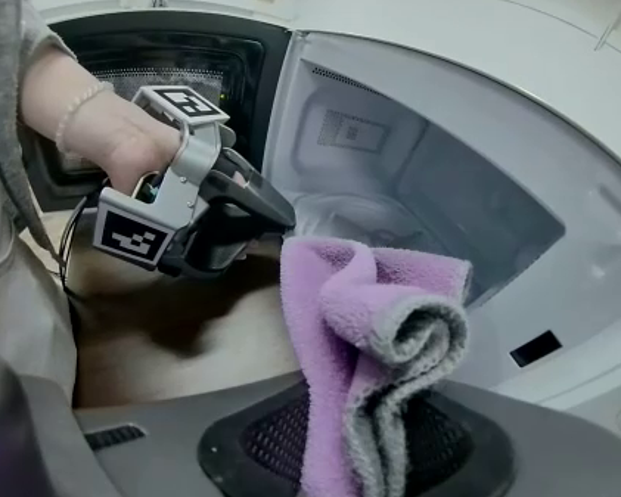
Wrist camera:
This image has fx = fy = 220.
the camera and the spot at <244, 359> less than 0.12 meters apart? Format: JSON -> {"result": false}
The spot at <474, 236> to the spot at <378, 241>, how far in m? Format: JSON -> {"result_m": 0.170}
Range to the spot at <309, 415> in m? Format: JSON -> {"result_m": 0.081}
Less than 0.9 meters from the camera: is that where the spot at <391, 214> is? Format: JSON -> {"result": true}
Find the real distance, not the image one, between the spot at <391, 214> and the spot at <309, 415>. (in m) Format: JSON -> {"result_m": 0.356}
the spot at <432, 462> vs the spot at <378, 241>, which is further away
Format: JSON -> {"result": "spot at <378, 241>"}
